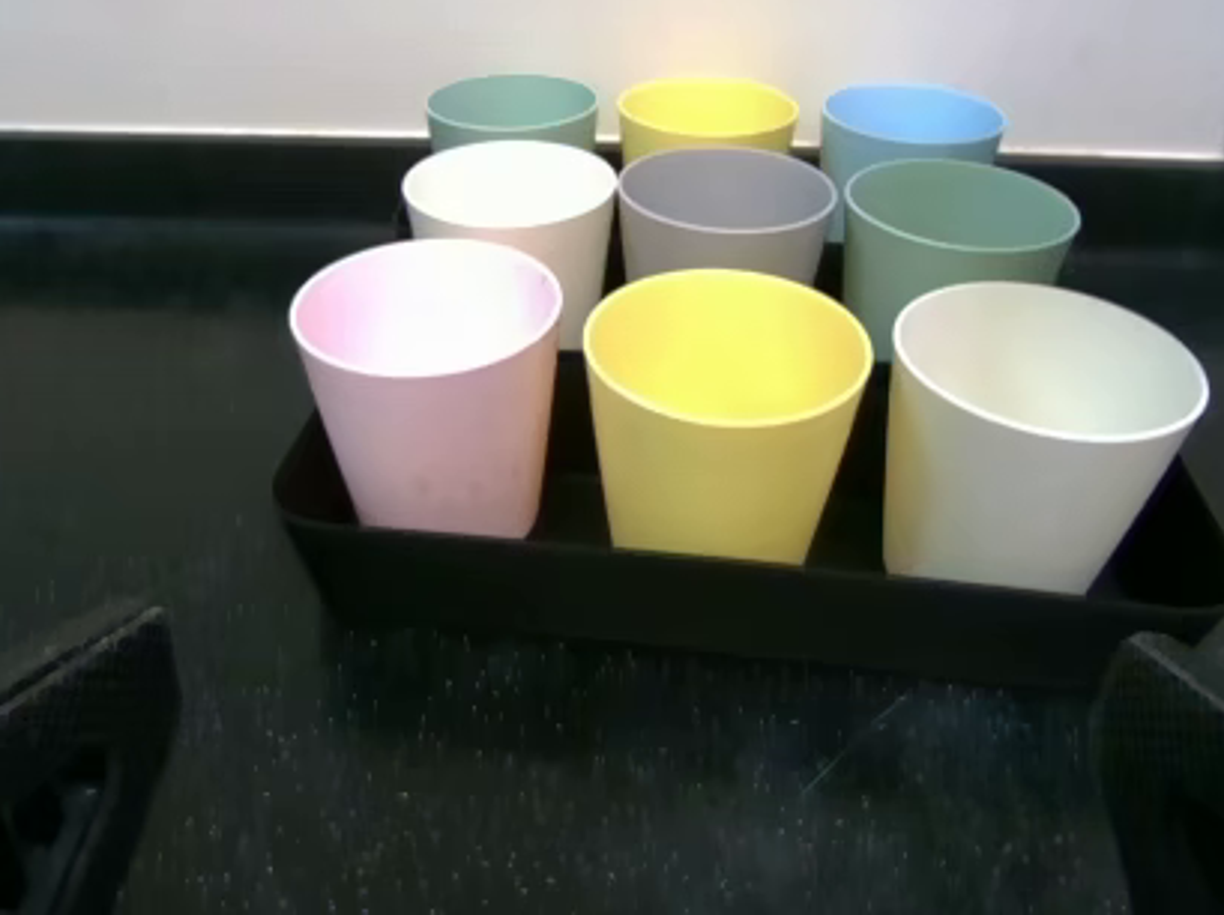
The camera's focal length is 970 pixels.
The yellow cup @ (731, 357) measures 7.3 cm across.
